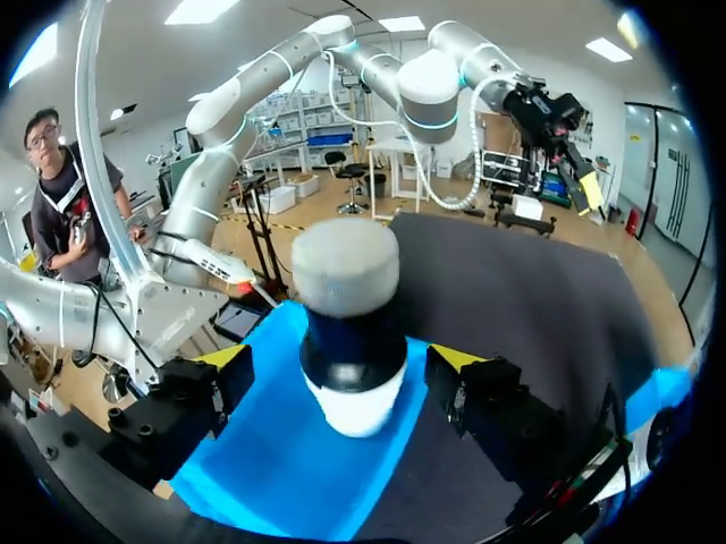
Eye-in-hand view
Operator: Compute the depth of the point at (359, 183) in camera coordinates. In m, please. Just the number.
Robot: 2.958
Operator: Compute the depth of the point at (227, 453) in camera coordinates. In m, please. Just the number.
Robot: 0.165
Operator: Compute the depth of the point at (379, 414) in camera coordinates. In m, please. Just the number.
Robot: 0.146
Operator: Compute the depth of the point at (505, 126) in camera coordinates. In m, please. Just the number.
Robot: 2.610
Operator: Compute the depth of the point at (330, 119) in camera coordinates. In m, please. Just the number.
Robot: 3.766
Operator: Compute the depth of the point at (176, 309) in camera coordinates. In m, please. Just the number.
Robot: 0.354
